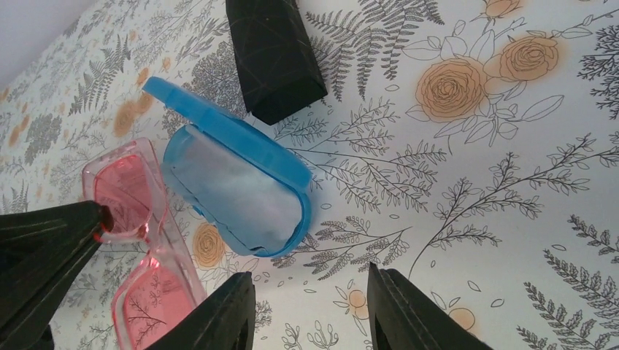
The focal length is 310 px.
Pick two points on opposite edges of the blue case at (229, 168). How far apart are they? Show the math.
Actual size ≈ 15.5 cm
Endpoints: (145, 84), (301, 240)
Size in the image = √((301 − 145)² + (240 − 84)²) = 221 px
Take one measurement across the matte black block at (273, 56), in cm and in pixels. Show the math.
Actual size ≈ 5.7 cm
Endpoints: (237, 65), (310, 47)
Size in the image = √((310 − 237)² + (65 − 47)²) = 75 px
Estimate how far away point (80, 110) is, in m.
0.444
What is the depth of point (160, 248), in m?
0.160
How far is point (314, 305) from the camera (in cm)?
20.2
